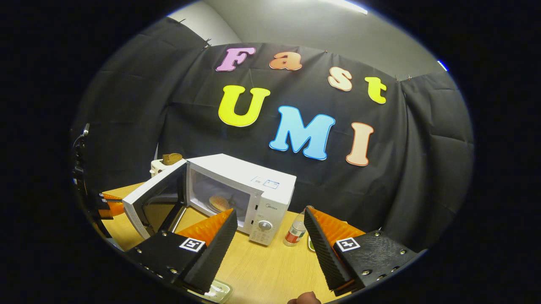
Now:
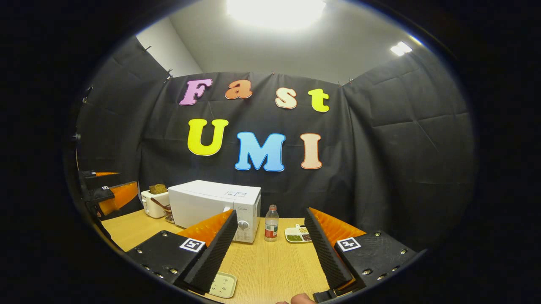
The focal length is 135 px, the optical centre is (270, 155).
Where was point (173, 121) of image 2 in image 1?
[206, 87]
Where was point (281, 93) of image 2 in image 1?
[335, 72]
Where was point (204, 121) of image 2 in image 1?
[242, 89]
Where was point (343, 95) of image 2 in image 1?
[401, 91]
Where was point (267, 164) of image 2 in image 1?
[307, 149]
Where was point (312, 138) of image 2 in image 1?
[364, 129]
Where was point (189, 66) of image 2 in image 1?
[229, 38]
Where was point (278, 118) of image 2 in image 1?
[329, 98]
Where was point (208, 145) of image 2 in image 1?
[242, 115]
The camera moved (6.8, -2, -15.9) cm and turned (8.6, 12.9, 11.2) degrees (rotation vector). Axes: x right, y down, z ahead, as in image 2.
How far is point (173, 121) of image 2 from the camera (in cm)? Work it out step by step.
Match in image 1: (206, 87)
Lens distortion: too large to triangulate
Estimated depth: about 94.4 cm
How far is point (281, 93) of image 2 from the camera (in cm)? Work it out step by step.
Match in image 1: (335, 72)
Lens distortion: too large to triangulate
Estimated depth: about 107.4 cm
